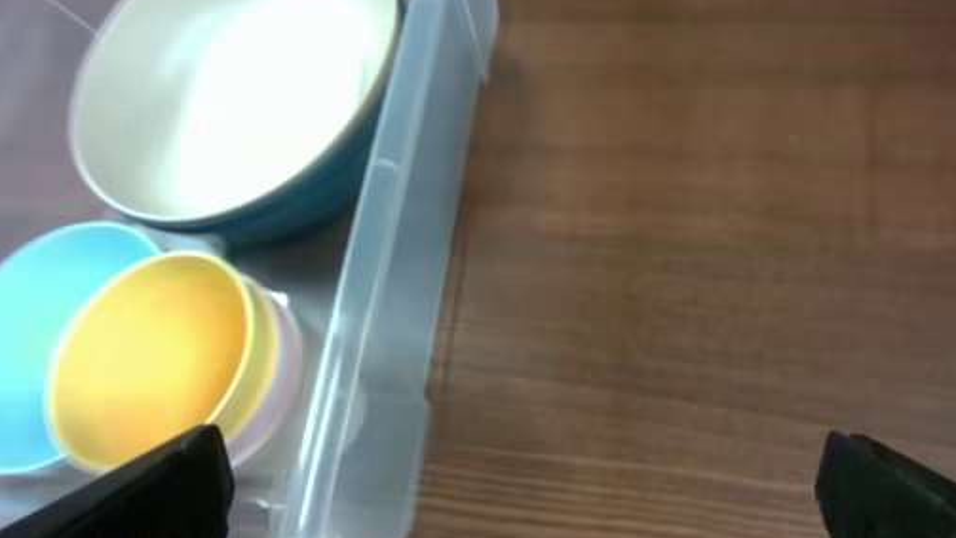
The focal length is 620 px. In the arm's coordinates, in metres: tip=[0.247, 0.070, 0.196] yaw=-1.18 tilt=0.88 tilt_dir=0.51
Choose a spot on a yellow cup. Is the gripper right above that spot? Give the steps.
Yellow cup: at (162, 369)
Spot straight below the gripper: (602, 501)
Gap right in the image ≈ -0.153 m
Gap up in the image ≈ 0.039 m
Image right, in the arm's axes = (cos(yaw), sin(yaw)) = (cos(-1.18), sin(-1.18)) = (0.381, -0.925)
Image up, in the arm's axes = (-sin(yaw), cos(yaw)) = (0.925, 0.381)
Move = gap right × image right + gap up × image up = -0.153 × (0.381, -0.925) + 0.039 × (0.925, 0.381) = (-0.022, 0.156) m
Goal = tip + move = (0.247, 0.070) + (-0.022, 0.156) = (0.225, 0.226) m
Distance to move = √((-0.022)² + 0.156²) = 0.158 m
Lined up (within 0.02 m)? 0.158 ≥ 0.02, so no
